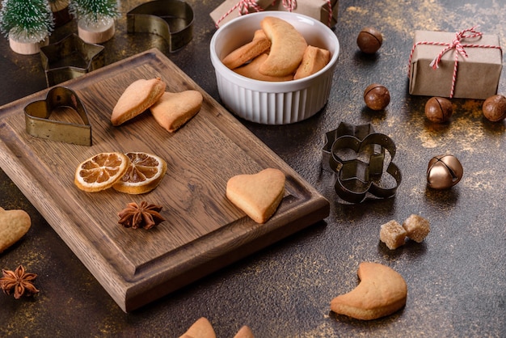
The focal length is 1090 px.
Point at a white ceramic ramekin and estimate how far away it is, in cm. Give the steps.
Position in the image: (273, 93)
Endpoints: (213, 64), (331, 82)
Apparent size = sqrt((331 - 213)^2 + (82 - 64)^2) = 119 px
True size ≈ 10.9 cm
Distance from the camera = focal length * true size / apparent size = 1090 * 10.9 / 119 = 99.8 cm
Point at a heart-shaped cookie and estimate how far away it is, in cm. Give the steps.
Position in the image: (257, 192)
Endpoints: (228, 198), (284, 188)
Apparent size = sqrt((284 - 228)^2 + (198 - 188)^2) = 57 px
True size ≈ 4.6 cm
Distance from the camera = focal length * true size / apparent size = 1090 * 4.6 / 57 = 88.0 cm
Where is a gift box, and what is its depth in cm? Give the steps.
Position in the image: (455, 65)
Endpoints: (409, 65), (501, 64)
Apparent size = sqrt((501 - 409)^2 + (65 - 64)^2) = 92 px
True size ≈ 8.6 cm
Distance from the camera = focal length * true size / apparent size = 1090 * 8.6 / 92 = 101.9 cm
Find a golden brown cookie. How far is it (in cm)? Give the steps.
Position in the image: (373, 293)
Endpoints: (334, 311), (403, 279)
Apparent size = sqrt((403 - 334)^2 + (311 - 279)^2) = 76 px
True size ≈ 5.9 cm
Distance from the camera = focal length * true size / apparent size = 1090 * 5.9 / 76 = 84.6 cm
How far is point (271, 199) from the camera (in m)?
0.88
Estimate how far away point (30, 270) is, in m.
0.88
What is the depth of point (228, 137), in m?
0.96
